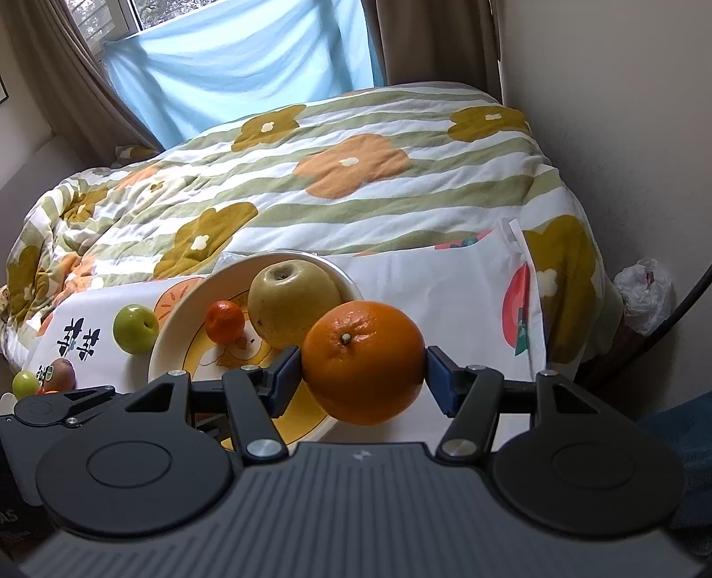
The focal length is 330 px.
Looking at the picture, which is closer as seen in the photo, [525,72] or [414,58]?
[525,72]

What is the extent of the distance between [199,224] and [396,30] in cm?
102.0

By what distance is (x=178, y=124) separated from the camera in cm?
142.0

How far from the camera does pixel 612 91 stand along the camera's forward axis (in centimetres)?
49.3

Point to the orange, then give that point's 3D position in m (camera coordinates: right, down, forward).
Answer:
(363, 360), at (0.001, 0.030, 0.113)

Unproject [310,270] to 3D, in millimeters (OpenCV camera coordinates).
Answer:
(-37, -2, 246)

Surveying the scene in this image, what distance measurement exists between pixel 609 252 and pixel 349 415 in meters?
0.870

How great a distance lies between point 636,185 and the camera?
520mm

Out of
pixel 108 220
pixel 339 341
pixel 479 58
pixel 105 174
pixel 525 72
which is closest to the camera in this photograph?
pixel 339 341

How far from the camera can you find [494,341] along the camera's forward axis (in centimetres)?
23.6

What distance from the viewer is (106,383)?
11.23 inches

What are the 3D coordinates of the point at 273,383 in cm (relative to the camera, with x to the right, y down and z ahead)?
(-2.8, 3.6, 10.1)

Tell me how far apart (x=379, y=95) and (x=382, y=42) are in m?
0.324

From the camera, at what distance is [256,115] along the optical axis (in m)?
1.156

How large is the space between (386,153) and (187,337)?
0.667m

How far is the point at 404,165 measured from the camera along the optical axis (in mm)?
751

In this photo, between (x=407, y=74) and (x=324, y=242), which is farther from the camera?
(x=407, y=74)

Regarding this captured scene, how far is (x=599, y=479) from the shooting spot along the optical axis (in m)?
0.039
